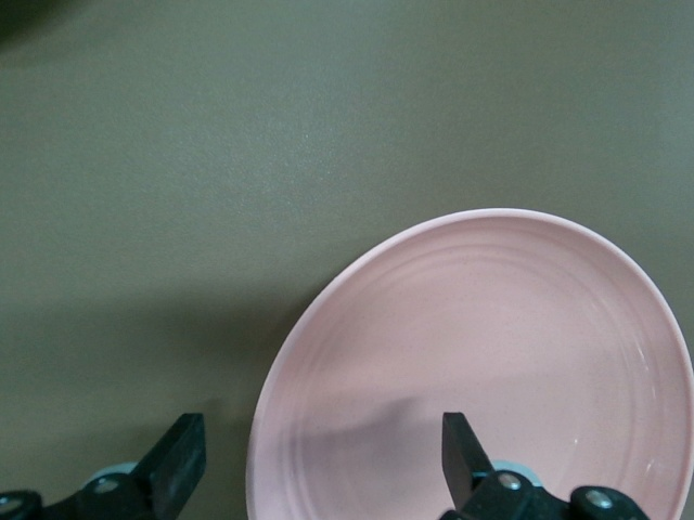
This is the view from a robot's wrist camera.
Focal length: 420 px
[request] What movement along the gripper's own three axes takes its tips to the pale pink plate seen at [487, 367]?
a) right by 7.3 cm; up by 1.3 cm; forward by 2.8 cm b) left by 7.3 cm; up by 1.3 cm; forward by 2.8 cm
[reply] a
